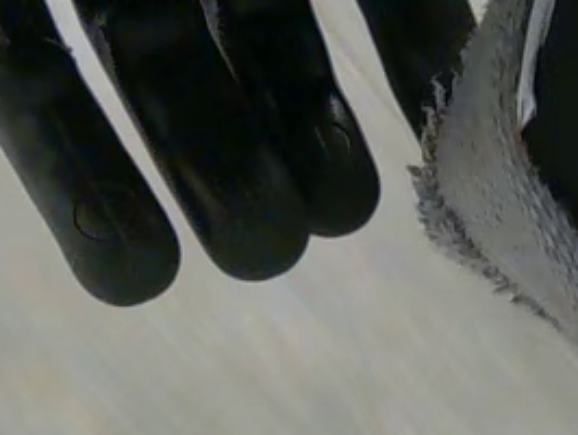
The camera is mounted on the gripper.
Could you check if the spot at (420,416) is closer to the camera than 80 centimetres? yes
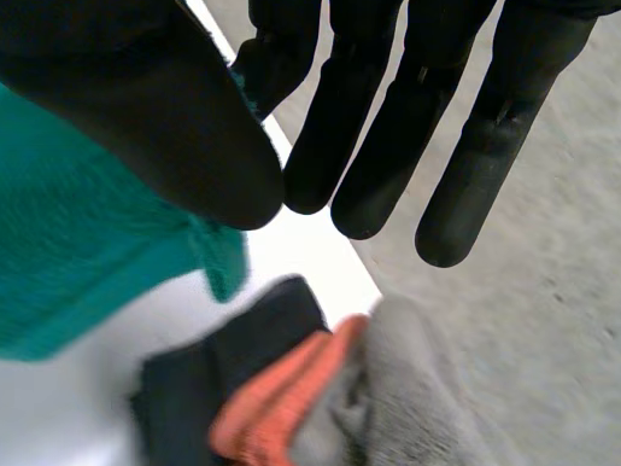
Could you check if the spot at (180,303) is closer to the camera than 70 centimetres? yes
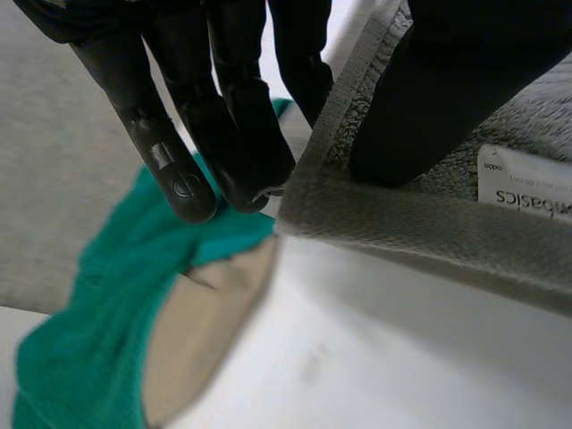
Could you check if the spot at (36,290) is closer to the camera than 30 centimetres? no
